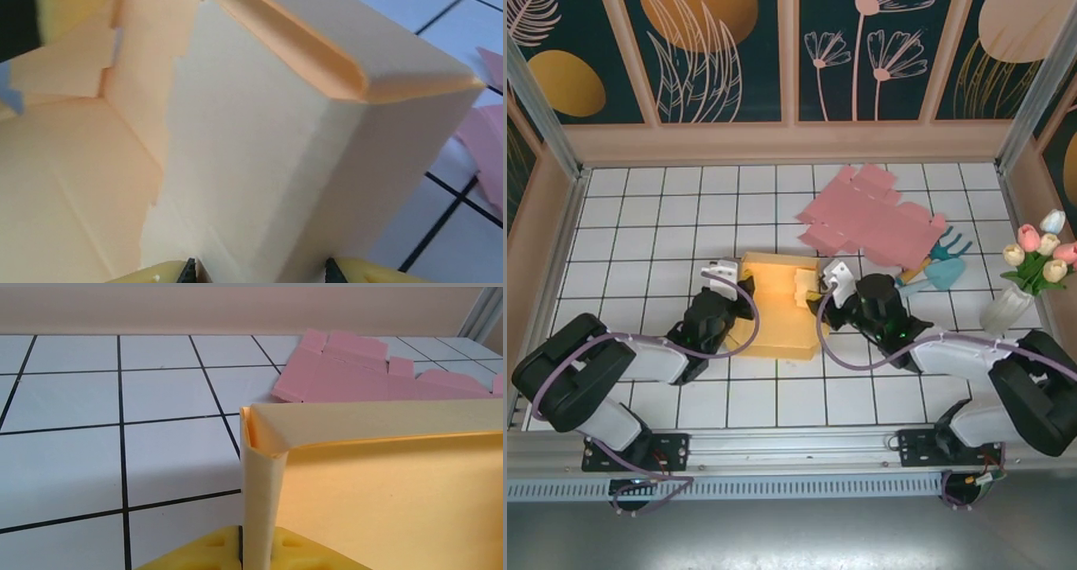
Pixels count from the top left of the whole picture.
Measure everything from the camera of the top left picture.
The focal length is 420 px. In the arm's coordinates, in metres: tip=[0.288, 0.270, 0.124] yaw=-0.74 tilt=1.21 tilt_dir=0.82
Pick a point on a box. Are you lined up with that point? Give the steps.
Box: at (264, 144)
Where the gripper would land if lowered vertically: (262, 282)
Gap right in the image ≈ -0.001 m
Gap up in the image ≈ 0.013 m
Image right, in the arm's axes = (cos(yaw), sin(yaw)) = (cos(-0.74), sin(-0.74)) = (0.738, -0.674)
Image up, in the arm's axes = (-sin(yaw), cos(yaw)) = (0.674, 0.738)
Move = gap right * image right + gap up * image up = -0.001 * (0.738, -0.674) + 0.013 * (0.674, 0.738) = (0.008, 0.010) m
Goal = tip + move = (0.288, 0.270) + (0.008, 0.010) = (0.296, 0.280) m
Distance to move = sqrt(0.008^2 + 0.010^2) = 0.013 m
Lined up (within 0.02 m)? 0.013 < 0.02, so yes
